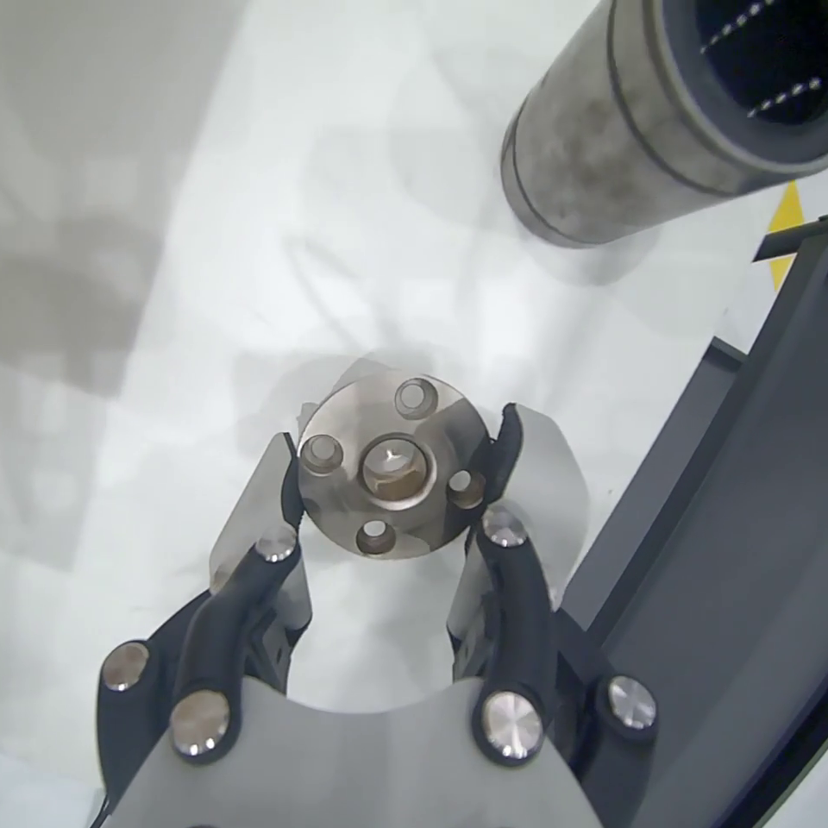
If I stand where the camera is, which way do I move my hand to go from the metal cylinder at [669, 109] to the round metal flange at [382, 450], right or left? Left
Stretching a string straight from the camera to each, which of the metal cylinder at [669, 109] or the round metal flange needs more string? The round metal flange
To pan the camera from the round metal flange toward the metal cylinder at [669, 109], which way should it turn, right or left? Right
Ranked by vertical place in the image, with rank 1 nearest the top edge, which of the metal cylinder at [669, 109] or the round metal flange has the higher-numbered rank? The round metal flange
